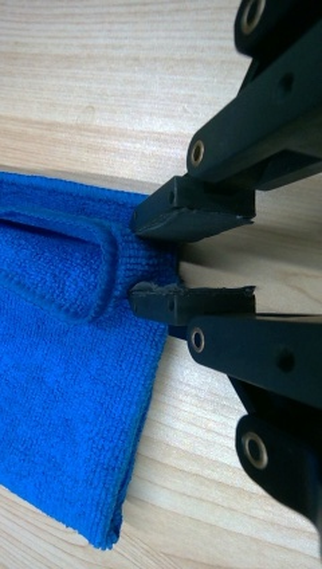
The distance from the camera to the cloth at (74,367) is 12.1 cm.
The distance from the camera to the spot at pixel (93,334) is 11.5 cm.
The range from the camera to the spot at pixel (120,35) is 11.3 cm.
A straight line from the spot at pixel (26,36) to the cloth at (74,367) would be 14.7 cm long.
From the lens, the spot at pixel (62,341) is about 12.4 cm away.
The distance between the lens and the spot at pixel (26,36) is 12.9 cm.
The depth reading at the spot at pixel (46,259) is 10.4 cm.
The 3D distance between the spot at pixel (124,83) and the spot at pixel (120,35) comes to 1.8 cm.
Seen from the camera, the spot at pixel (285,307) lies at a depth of 10.3 cm.
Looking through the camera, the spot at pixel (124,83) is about 11.5 cm away.
